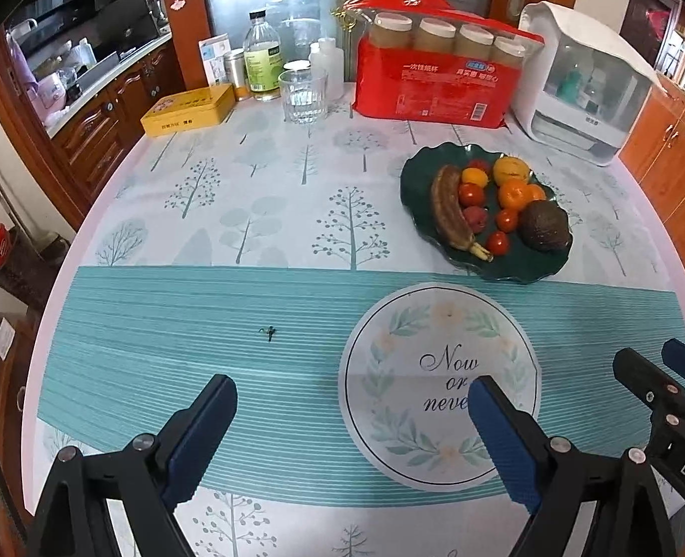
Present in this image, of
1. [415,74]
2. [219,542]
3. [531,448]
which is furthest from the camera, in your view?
[415,74]

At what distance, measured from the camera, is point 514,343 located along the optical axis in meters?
0.27

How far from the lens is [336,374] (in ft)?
0.86

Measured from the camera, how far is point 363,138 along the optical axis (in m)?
0.45

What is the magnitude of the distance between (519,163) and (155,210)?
20.02 inches

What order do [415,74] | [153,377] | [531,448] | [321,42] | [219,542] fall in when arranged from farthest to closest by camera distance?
[321,42]
[415,74]
[153,377]
[219,542]
[531,448]

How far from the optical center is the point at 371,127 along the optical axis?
1.526ft

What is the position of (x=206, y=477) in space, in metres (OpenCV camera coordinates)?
(-0.121, 0.172, 0.209)

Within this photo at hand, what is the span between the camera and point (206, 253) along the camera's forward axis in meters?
0.33

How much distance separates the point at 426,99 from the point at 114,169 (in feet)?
4.82

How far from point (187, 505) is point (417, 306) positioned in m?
0.29

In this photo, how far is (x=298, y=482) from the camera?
21.1 centimetres

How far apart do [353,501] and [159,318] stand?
26.4 cm

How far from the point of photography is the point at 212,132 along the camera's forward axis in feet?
1.56

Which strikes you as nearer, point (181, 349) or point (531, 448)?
point (531, 448)

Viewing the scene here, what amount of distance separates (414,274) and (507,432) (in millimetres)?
247

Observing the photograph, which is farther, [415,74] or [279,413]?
[415,74]

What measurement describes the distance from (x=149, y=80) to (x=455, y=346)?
6.494ft

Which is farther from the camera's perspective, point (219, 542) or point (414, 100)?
point (414, 100)

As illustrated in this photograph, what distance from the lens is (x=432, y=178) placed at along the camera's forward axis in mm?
370

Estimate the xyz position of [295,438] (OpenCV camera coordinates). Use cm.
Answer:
(-4.0, 13.3, 23.2)

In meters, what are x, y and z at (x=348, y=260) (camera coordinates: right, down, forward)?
(0.007, -0.019, 0.325)

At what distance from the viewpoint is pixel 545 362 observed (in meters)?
0.26
